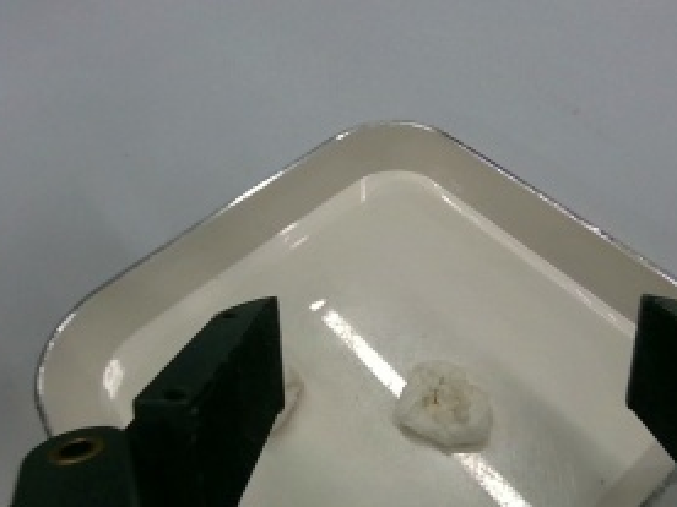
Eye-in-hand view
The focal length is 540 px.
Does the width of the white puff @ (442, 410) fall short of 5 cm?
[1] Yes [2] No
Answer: 1
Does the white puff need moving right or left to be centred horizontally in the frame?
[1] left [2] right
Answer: 1
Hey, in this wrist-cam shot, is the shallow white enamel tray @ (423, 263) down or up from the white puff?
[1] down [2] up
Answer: 2
